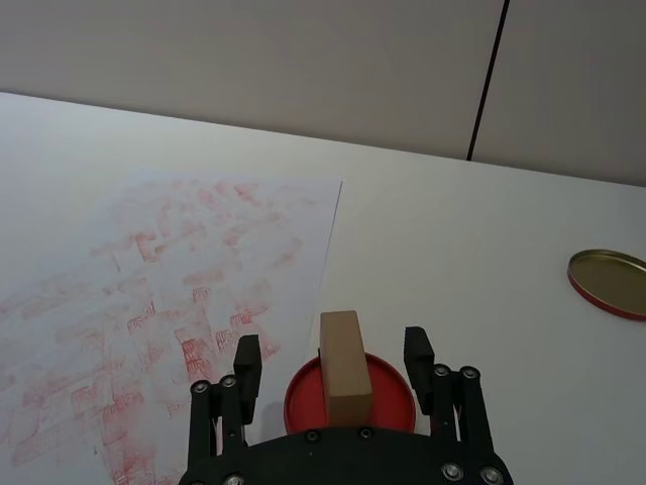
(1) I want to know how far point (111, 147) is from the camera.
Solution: 17.2 in.
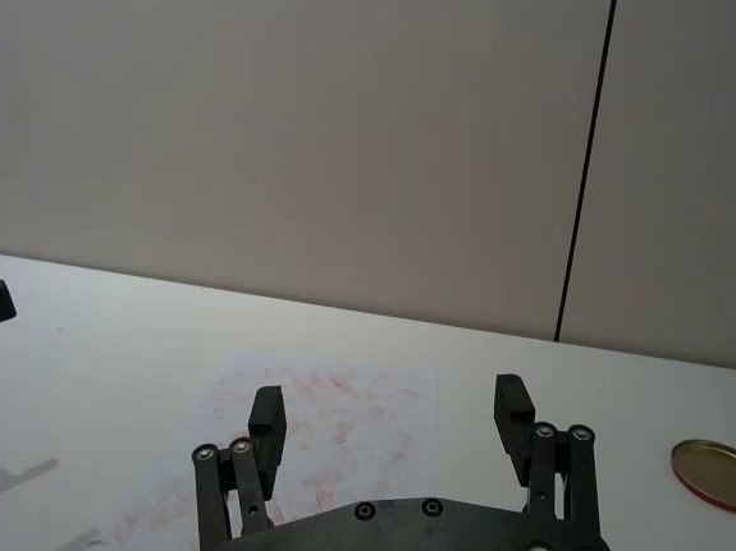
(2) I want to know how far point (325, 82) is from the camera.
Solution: 19.5 in.
